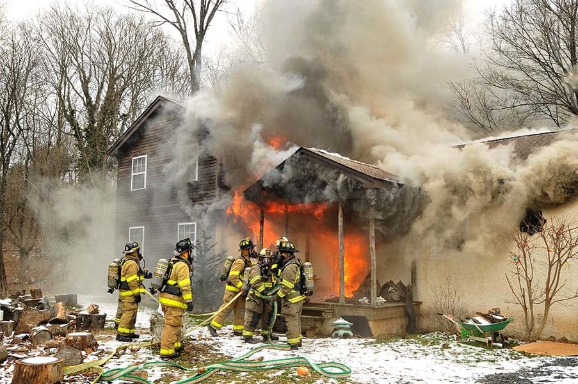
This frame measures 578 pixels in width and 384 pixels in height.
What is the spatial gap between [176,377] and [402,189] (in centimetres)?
653

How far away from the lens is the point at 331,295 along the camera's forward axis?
13172 mm

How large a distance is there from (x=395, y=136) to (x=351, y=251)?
3.71 m

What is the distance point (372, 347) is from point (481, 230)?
12.3 ft

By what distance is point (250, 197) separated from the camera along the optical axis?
40.7ft

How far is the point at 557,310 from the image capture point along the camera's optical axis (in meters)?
9.32

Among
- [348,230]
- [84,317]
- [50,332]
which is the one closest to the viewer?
[50,332]

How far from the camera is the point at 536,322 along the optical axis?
9508 mm

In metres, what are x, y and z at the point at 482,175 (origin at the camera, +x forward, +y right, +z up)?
(10.19, 4.21, 0.36)

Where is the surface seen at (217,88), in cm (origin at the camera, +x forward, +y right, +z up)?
(2392, -366, 528)

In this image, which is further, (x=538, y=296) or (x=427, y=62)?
(x=427, y=62)

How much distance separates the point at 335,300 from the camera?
11.3 meters

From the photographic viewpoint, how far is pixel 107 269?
23641 millimetres

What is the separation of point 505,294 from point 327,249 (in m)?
5.08

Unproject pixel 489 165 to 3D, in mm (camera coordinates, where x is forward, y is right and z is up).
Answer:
(10172, 4369, 577)

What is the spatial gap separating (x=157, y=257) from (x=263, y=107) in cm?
763

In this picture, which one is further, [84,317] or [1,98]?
[1,98]

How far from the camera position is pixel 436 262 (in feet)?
36.3

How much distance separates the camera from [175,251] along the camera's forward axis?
797 centimetres

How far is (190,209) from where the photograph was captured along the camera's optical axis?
55.4ft

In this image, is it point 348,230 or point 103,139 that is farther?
point 103,139

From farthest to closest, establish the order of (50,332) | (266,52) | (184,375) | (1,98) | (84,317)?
(1,98)
(266,52)
(84,317)
(50,332)
(184,375)

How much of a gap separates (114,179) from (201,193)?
12.6 m
